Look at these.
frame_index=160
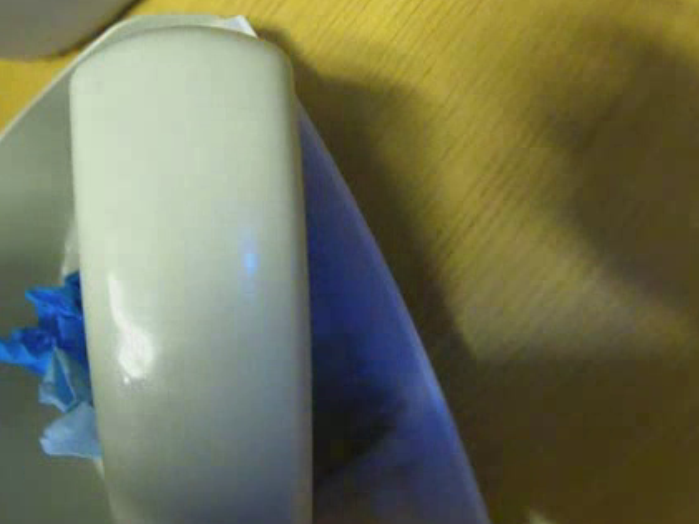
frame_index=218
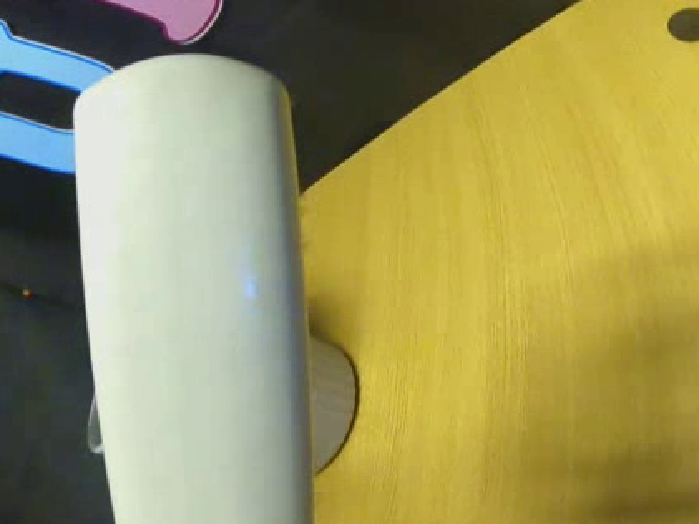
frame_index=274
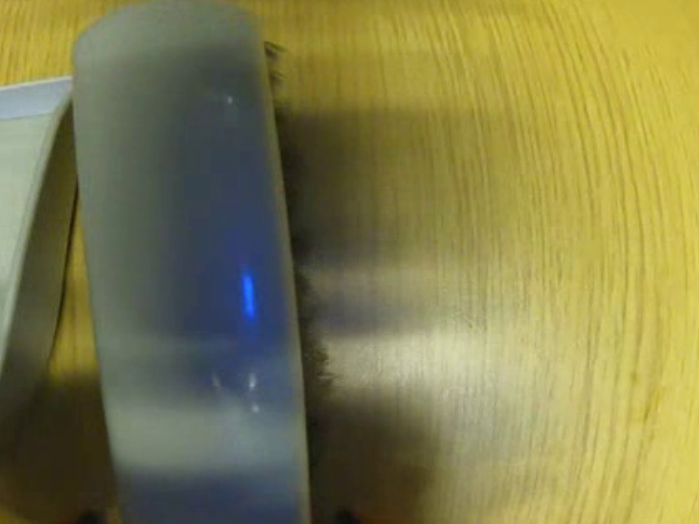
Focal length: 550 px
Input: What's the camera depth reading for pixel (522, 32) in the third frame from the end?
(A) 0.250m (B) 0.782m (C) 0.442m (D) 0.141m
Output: (D)
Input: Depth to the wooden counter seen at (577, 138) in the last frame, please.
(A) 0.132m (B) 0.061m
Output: (A)
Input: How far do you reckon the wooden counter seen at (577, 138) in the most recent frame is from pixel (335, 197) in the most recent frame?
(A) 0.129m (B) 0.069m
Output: (B)
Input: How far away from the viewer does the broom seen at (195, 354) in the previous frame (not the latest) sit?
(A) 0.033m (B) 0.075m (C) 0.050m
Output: (B)
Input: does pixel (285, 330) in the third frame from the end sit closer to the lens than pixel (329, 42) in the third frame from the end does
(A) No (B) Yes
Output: (B)
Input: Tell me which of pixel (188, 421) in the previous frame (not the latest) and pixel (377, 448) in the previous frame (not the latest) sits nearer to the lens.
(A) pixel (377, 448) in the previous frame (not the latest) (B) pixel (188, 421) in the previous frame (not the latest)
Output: (B)
